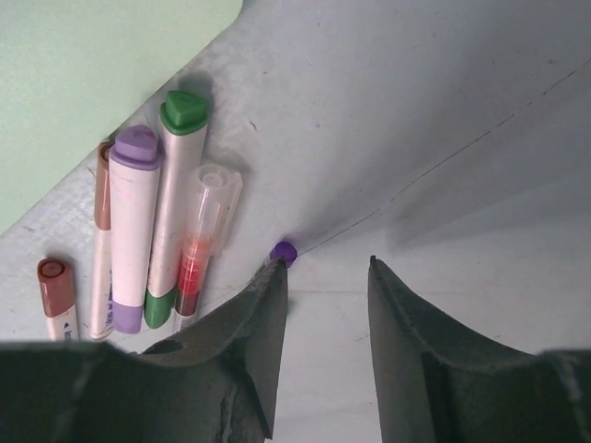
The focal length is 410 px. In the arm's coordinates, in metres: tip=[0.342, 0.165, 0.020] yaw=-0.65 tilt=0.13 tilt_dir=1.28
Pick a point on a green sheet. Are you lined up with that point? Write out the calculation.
Green sheet: at (51, 63)
Spot straight below the gripper: (328, 246)
Gap right in the picture ≈ -0.074 m
Gap up in the picture ≈ 0.072 m
Picture right, in the arm's axes = (cos(yaw), sin(yaw)) = (cos(-0.65), sin(-0.65)) = (0.796, -0.605)
Picture up, in the arm's axes = (-sin(yaw), cos(yaw)) = (0.605, 0.796)
Move = gap right · picture right + gap up · picture up = -0.074 · (0.796, -0.605) + 0.072 · (0.605, 0.796) = (-0.015, 0.102) m
Goal = tip + move = (0.342, 0.165) + (-0.015, 0.102) = (0.327, 0.267) m
Length of the move = √((-0.015)² + 0.102²) = 0.103 m
Lined up (within 0.02 m)? 0.103 ≥ 0.02, so no
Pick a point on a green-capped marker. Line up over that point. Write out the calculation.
Green-capped marker: at (185, 108)
Spot straight below the gripper: (328, 246)
Gap right in the picture ≈ -0.038 m
Gap up in the picture ≈ 0.063 m
Picture right, in the arm's axes = (cos(yaw), sin(yaw)) = (cos(-0.65), sin(-0.65)) = (0.796, -0.605)
Picture up, in the arm's axes = (-sin(yaw), cos(yaw)) = (0.605, 0.796)
Move = gap right · picture right + gap up · picture up = -0.038 · (0.796, -0.605) + 0.063 · (0.605, 0.796) = (0.008, 0.073) m
Goal = tip + move = (0.342, 0.165) + (0.008, 0.073) = (0.350, 0.238) m
Length of the move = √(0.008² + 0.073²) = 0.073 m
Lined up before the move (within 0.02 m)? 0.073 ≥ 0.02, so no
